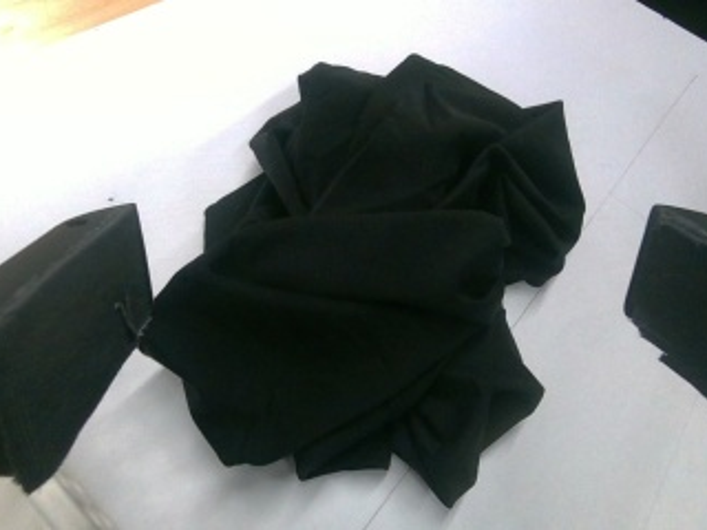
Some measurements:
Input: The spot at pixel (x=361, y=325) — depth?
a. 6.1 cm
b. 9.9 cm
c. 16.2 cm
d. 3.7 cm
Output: c.
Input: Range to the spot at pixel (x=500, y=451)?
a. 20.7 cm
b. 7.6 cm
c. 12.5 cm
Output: a.
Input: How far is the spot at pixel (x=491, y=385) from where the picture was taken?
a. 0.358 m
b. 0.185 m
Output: b.
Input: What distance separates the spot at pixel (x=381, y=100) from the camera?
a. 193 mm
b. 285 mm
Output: a.
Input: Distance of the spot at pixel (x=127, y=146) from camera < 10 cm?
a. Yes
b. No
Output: b.
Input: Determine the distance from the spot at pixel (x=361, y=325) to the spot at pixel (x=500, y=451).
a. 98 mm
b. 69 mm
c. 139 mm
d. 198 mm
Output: a.
